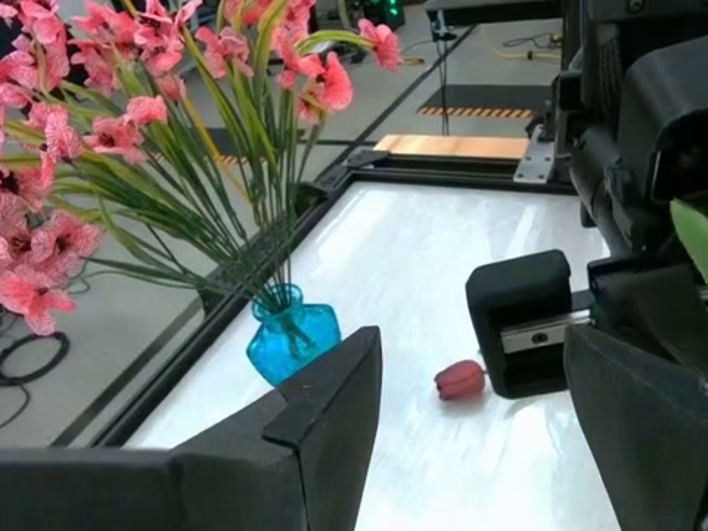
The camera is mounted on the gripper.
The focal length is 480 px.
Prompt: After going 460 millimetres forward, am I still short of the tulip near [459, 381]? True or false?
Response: false

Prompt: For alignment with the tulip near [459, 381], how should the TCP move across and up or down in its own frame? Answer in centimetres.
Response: 2.1 centimetres right; 19.7 centimetres down

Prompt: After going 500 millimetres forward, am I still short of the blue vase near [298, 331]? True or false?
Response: false

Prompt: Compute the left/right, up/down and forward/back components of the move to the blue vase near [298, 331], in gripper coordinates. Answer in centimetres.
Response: 12.8 centimetres left; 14.8 centimetres down; 29.8 centimetres forward

